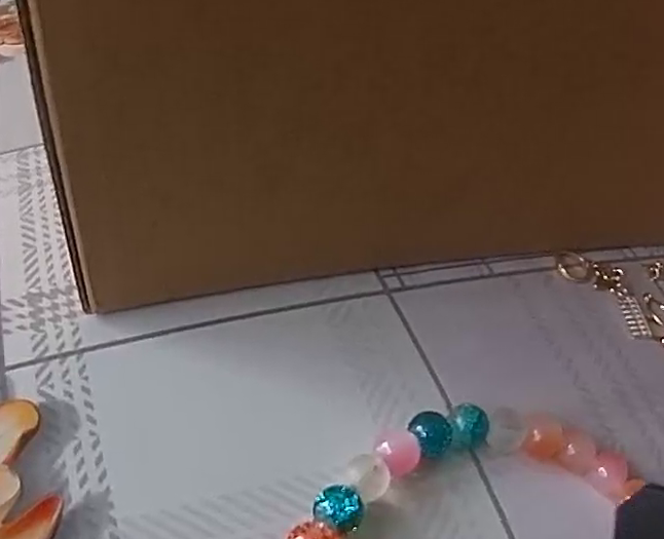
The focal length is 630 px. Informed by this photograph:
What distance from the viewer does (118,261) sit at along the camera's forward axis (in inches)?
5.60

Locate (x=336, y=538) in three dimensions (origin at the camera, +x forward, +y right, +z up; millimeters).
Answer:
(116, 2, -52)

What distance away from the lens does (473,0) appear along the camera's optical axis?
133 millimetres

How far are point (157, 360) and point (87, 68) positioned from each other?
0.070 metres

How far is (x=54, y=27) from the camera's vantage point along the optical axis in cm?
10.0

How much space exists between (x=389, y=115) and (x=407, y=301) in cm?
5.0

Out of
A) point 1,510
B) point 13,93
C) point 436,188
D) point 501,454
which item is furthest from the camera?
point 13,93

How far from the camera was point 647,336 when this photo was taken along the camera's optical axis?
18.0 cm

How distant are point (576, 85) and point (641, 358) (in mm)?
79

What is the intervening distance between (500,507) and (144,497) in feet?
0.256

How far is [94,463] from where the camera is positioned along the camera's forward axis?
12.1 centimetres

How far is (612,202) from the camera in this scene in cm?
20.2

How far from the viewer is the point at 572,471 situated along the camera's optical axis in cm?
14.1

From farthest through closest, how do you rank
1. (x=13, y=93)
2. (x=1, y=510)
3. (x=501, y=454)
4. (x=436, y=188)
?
(x=13, y=93) > (x=436, y=188) > (x=501, y=454) > (x=1, y=510)

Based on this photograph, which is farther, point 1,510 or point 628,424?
point 628,424

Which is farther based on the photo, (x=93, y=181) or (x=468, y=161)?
(x=468, y=161)

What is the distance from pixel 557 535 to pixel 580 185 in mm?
111

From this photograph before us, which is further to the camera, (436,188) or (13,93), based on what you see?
(13,93)

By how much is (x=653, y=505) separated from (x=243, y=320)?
10.6cm

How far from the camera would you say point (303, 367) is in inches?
5.88

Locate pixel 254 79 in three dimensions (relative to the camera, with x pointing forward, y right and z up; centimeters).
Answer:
(13.1, -1.5, 4.1)

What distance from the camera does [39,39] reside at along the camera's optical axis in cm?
10.0

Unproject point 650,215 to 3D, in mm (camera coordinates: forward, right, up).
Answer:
(214, 117, 27)
